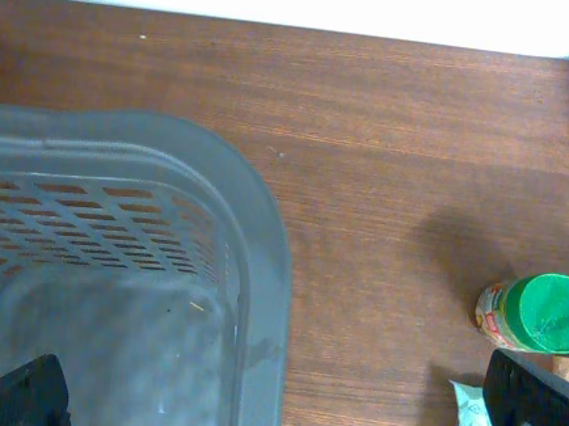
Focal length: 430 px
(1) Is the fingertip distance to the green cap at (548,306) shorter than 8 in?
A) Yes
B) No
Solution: B
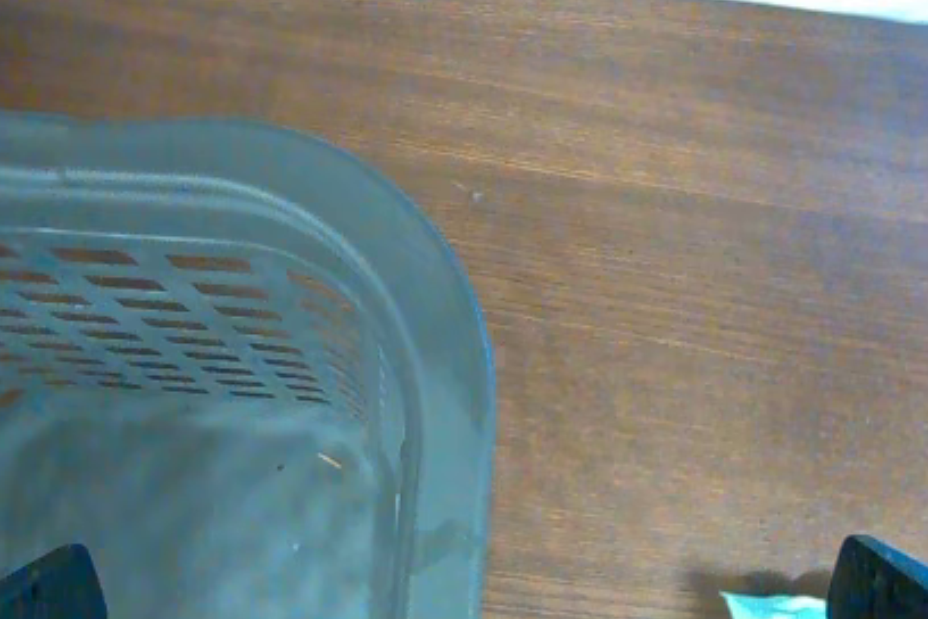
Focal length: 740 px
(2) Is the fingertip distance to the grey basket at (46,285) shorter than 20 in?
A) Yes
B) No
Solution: A
